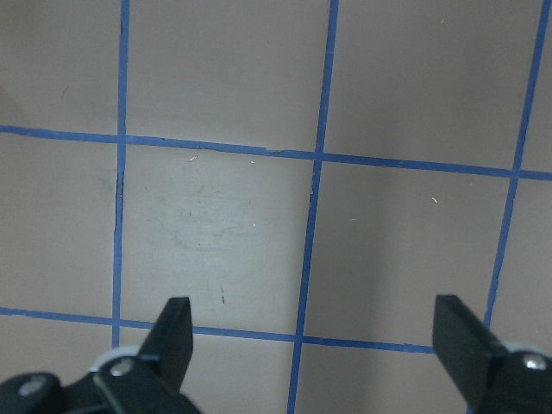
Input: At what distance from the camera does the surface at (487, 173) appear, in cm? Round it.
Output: 49 centimetres
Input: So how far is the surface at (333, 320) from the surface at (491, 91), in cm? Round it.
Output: 34 centimetres
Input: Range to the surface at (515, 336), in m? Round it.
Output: 0.52 metres
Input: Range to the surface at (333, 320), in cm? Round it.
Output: 52 centimetres
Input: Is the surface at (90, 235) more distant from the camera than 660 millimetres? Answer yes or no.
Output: no
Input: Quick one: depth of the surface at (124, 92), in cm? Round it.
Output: 48 centimetres
